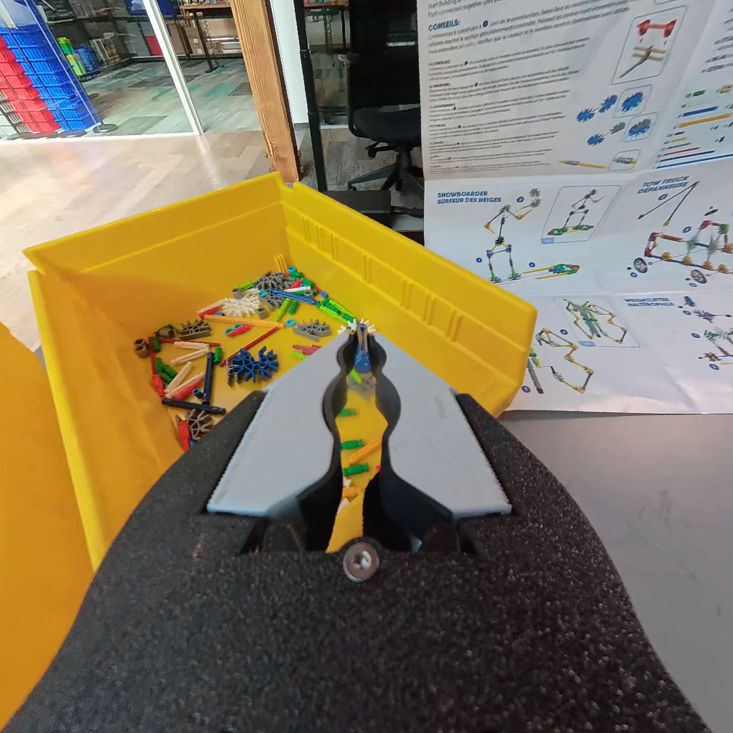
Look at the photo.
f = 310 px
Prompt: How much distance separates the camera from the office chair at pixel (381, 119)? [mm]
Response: 1616

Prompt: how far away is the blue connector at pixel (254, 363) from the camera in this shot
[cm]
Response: 26.5

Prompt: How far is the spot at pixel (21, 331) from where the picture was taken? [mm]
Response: 1326

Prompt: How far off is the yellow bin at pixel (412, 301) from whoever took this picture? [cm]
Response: 23.6

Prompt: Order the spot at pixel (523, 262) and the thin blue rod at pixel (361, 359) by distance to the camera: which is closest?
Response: thin blue rod at pixel (361, 359)

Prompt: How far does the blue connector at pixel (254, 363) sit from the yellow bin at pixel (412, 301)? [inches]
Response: 5.6

